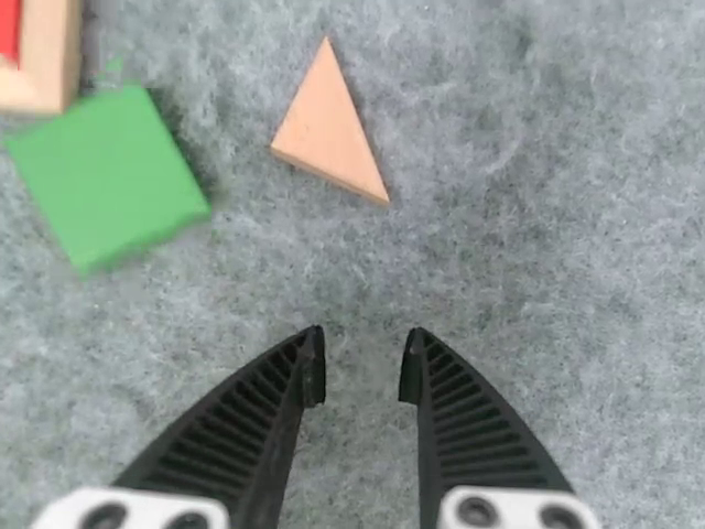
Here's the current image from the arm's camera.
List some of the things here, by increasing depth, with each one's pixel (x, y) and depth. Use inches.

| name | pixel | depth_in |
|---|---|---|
| wooden tray | [44, 79] | 4.7 |
| green square block | [109, 179] | 4.7 |
| orange triangle block | [321, 133] | 5.2 |

